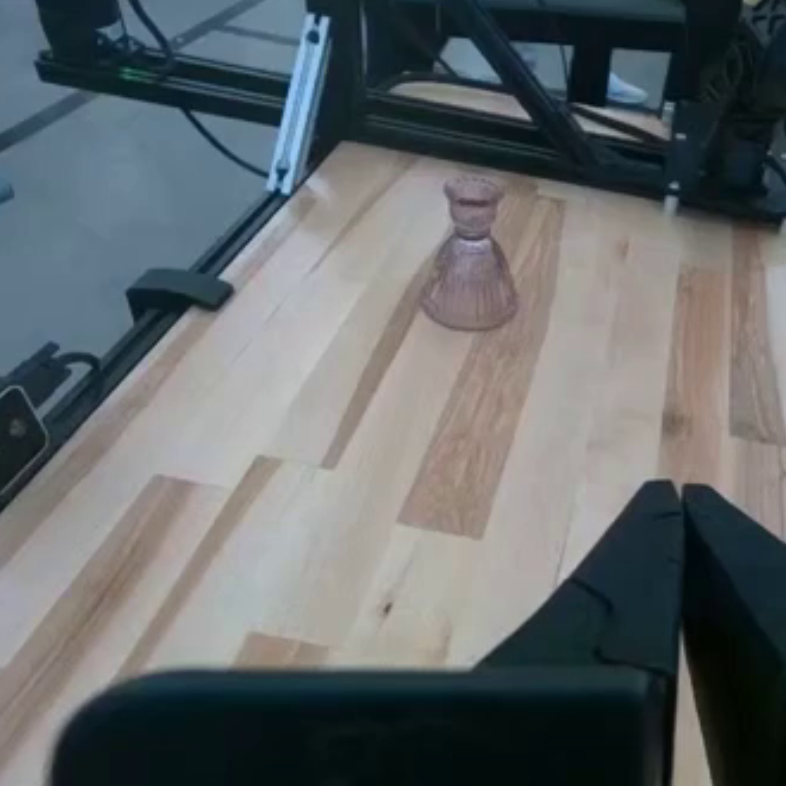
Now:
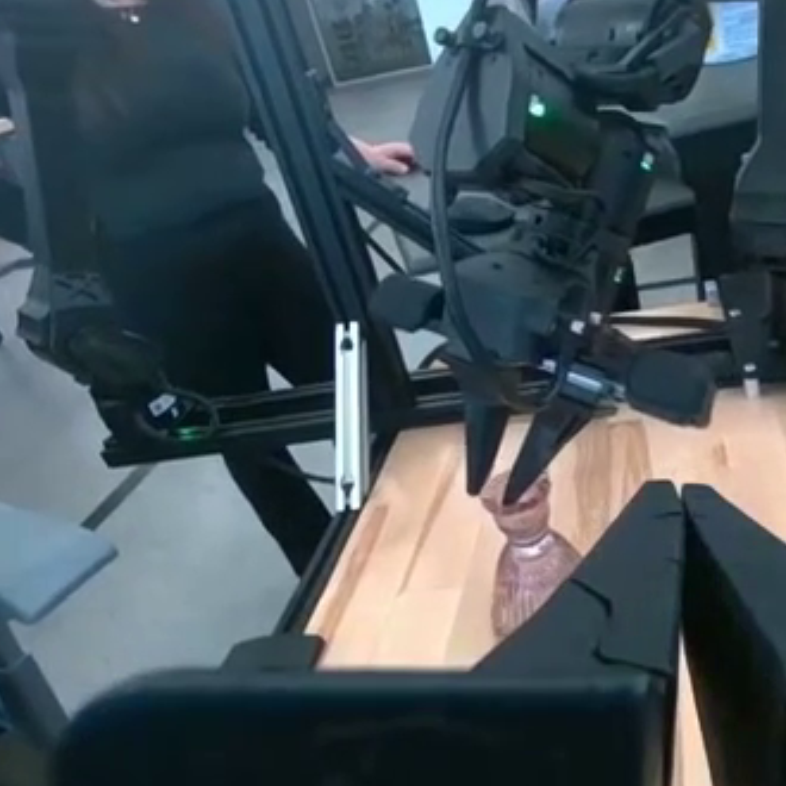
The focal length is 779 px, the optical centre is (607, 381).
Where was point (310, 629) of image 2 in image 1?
[224, 277]
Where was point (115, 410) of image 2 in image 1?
[60, 24]
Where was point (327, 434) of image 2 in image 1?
[271, 120]
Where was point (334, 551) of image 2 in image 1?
[257, 222]
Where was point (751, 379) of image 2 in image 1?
[672, 197]
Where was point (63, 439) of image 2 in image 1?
out of view
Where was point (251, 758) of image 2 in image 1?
on the gripper
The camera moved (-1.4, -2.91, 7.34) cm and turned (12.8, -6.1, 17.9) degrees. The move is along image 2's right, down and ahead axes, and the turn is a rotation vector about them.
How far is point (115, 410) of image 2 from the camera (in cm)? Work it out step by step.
Same point in image 1: (60, 24)
Lens distortion: too large to triangulate
Depth by eye ≈ 68.7 cm
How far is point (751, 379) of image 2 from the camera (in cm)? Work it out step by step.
Same point in image 1: (672, 197)
Lens distortion: small
Without the rotation = (672, 197) rotated by (-12.8, 6.1, -17.9) degrees = (720, 347)
Parallax in y = 347 - 379 = -32 px
Pixels from centre = 347 - 381 = -34 px
Depth = (focal length × move down - pixels from centre × move ahead) / parallax = (779 × (-2.91) - (-34) × 7.34) / (-32) = (-2266.89 - (-249.56)) / (-32) = -2017.33 / (-32) = 63.0 cm
